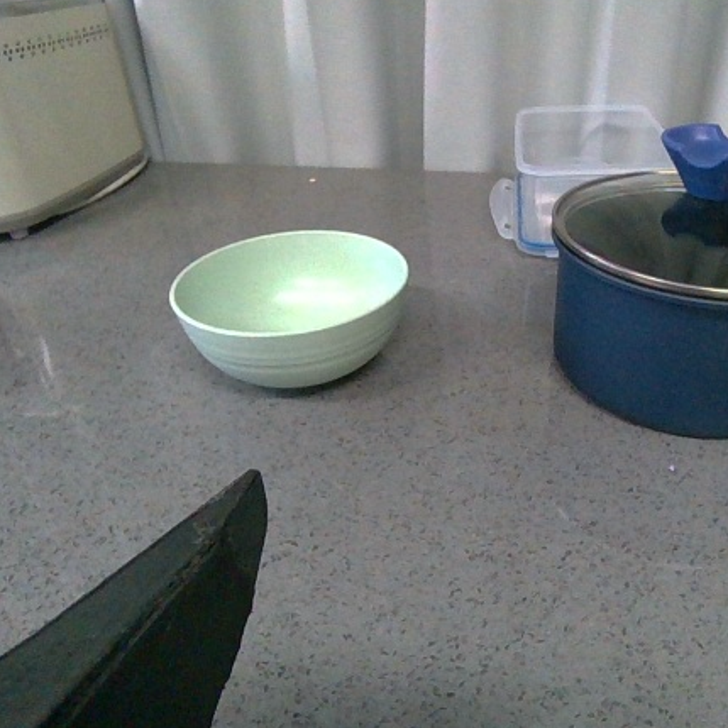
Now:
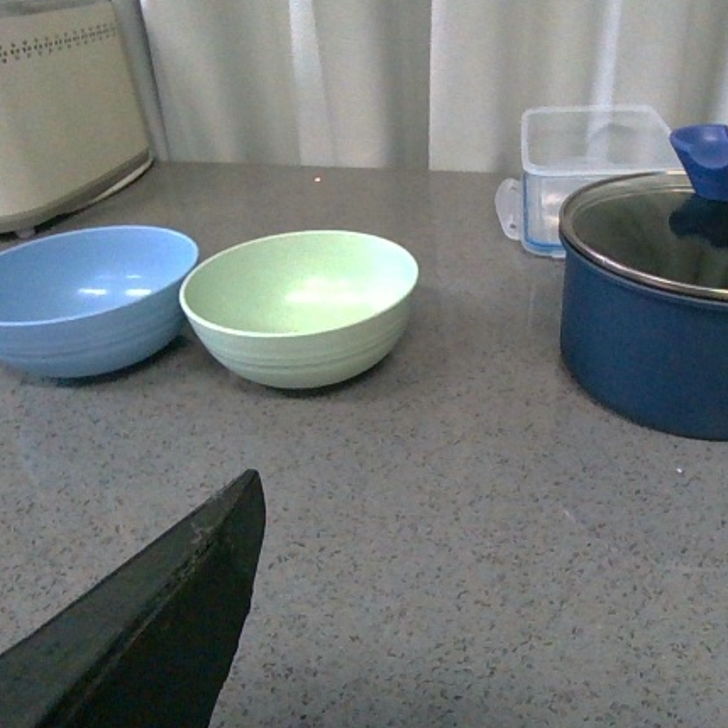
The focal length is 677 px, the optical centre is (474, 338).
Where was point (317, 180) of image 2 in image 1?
[311, 180]
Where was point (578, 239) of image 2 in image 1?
[570, 238]
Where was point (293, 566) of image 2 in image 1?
[286, 565]
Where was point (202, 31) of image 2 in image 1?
[196, 32]
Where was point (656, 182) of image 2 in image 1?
[648, 181]
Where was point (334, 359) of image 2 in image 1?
[327, 359]
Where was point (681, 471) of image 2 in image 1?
[673, 469]
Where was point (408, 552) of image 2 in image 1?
[401, 551]
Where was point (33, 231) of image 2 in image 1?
[26, 232]
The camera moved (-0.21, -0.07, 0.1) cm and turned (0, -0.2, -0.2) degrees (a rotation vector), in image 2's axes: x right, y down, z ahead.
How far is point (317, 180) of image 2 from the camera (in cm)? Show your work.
In image 1: (311, 180)
Lens distortion: small
Corrected for the turn = (311, 180) rotated by (0, 0.2, 0.2) degrees = (314, 180)
Disparity in x = 314 - 317 = -3 px, too small to triangulate
Depth ≈ 72.4 cm
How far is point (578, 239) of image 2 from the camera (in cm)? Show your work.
In image 1: (570, 238)
Lens distortion: small
Corrected for the turn = (570, 238) rotated by (0, 0.2, 0.2) degrees = (573, 238)
Disparity in x = 573 - 578 = -5 px, too small to triangulate
Depth ≈ 35.0 cm
